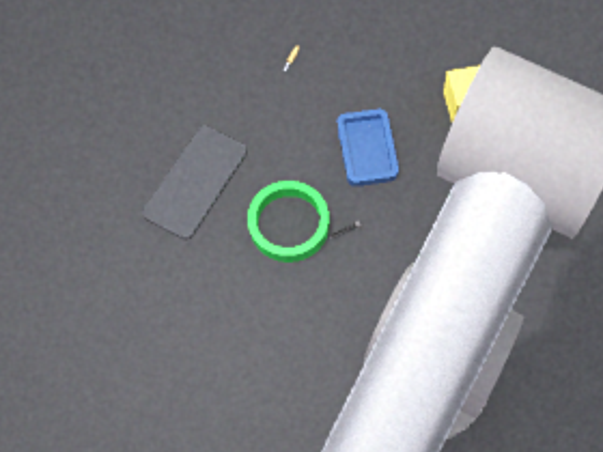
Question: Camera distance of the tray at pixel column 367, row 147?
Answer: Roughly 1.078 meters.

Question: Tell me the distance from the viewpoint to point column 188, row 235.
Answer: Roughly 1.039 meters.

Question: Say the depth of the phone at pixel column 194, row 181.
Answer: It's 1.065 meters away.

Question: Is the distance from the camera to point column 410, row 138 smaller than the distance from the camera to point column 481, row 298?
Answer: No.

Question: Checking: how far is point column 24, row 328 from my camera right now?
Answer: Somewhere near 1.015 meters.

Question: What is the depth value of point column 169, row 214?
Answer: I'd estimate 1.051 meters.

Question: What's the range from the camera to point column 287, row 369?
Answer: Maybe 0.980 meters.

